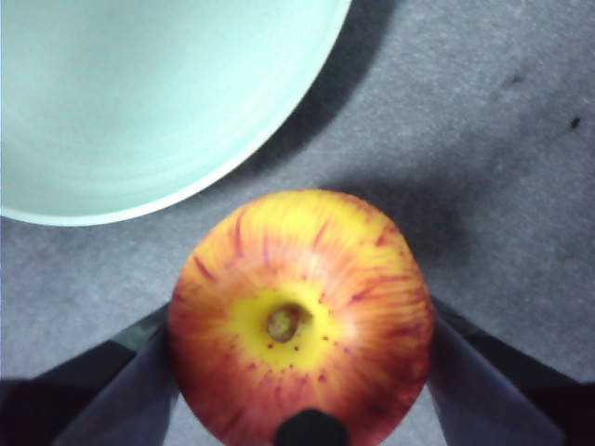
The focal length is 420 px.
Need the farther of the point at column 370, row 399 and the point at column 246, row 182 from the camera.
=> point at column 246, row 182
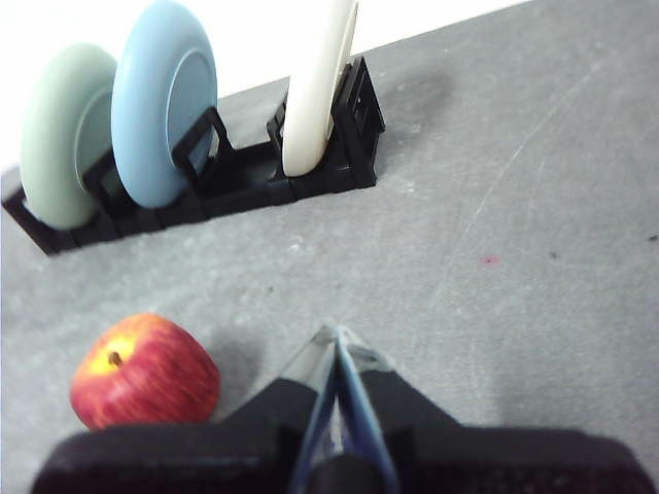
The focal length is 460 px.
Need the farther of the point at column 50, row 118 and the point at column 564, row 373 from the camera.
=> point at column 50, row 118
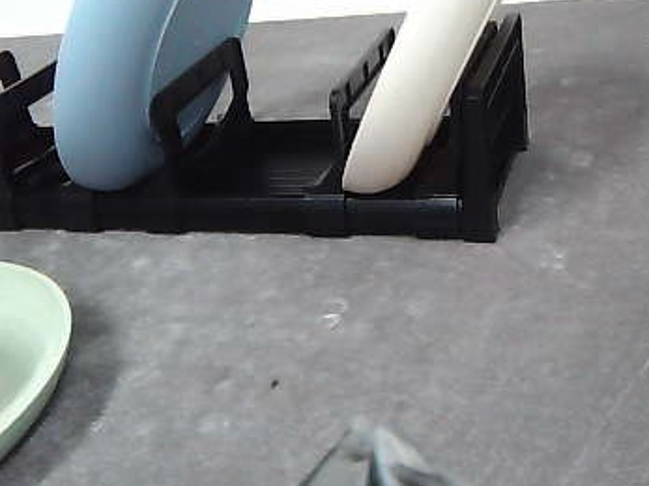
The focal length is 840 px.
Need the farther of the point at column 10, row 477 and the point at column 487, row 281 from the camera.
=> point at column 487, row 281
